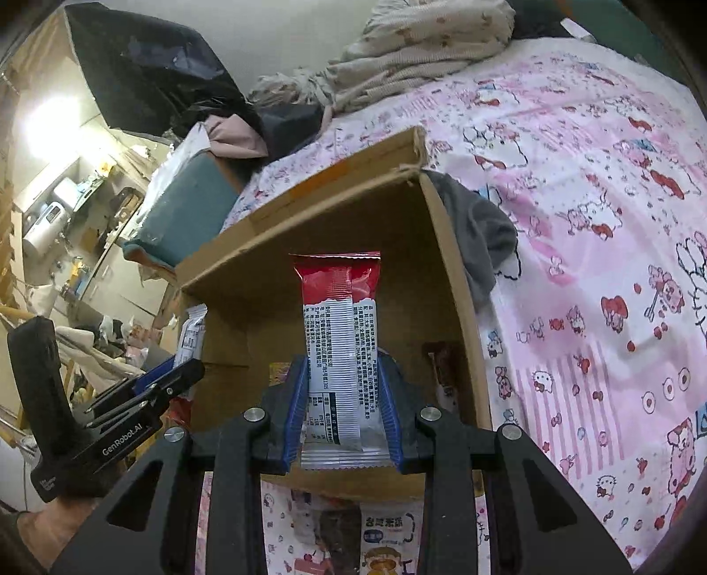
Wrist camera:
**Question:** Compute the depth of pixel column 177, row 411 in camera coordinates.
**Answer:** 17.9 cm.

**Question:** What's the distance from my viewpoint to pixel column 146, row 144?
**Answer:** 228.9 cm.

**Question:** Give the depth of pixel column 502, row 150 relative to the camera.
**Answer:** 28.8 cm.

**Question:** What distance is pixel column 249, row 350 from the camera at?
**Answer:** 34.1 cm.

**Question:** Camera-to-pixel column 293, row 210 range?
**Answer:** 38.2 cm.

**Question:** Is it pixel column 269, row 463 or pixel column 515, row 380 that's farther from the camera?
**Answer:** Pixel column 515, row 380.

**Question:** What's the length of the vector from pixel column 293, row 210 to pixel column 502, row 150?
**Answer:** 31.4 cm.

